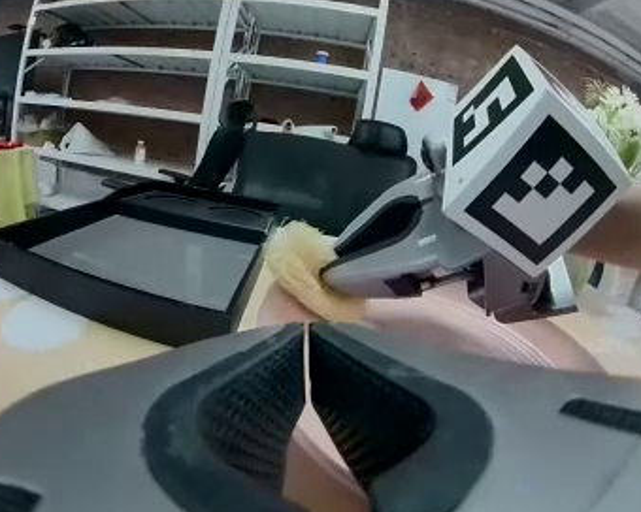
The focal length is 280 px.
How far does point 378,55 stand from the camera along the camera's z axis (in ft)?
4.678

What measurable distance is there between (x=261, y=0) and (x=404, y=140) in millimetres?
1266

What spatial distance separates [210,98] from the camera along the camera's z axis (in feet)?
4.943

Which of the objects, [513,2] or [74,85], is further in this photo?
[74,85]

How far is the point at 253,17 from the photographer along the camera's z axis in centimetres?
159.1

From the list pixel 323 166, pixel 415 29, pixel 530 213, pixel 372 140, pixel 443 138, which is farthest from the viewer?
pixel 415 29

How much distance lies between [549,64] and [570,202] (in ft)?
10.771

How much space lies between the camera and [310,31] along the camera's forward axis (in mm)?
1755

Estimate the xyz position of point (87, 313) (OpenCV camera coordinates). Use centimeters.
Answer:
(-15.8, 4.8, 16.7)

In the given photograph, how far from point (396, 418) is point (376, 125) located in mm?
1612

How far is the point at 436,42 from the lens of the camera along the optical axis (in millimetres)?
1894

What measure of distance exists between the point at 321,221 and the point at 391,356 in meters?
1.267

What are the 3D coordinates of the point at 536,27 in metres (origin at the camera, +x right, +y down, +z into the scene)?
(2.081, -1.969, 1.742)

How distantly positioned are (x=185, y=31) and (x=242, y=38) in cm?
54.5

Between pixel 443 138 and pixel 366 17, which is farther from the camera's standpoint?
pixel 366 17

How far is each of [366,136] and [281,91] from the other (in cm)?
105.9

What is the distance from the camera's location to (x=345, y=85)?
1750mm

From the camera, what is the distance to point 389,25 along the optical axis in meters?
1.851

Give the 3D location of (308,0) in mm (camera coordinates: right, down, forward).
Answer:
(-57, -1529, 1286)

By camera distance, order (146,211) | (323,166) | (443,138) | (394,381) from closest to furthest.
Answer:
(394,381), (443,138), (146,211), (323,166)

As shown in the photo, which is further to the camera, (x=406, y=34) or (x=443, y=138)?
(x=406, y=34)

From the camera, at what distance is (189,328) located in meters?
0.170

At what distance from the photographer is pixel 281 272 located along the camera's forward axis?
0.683 ft
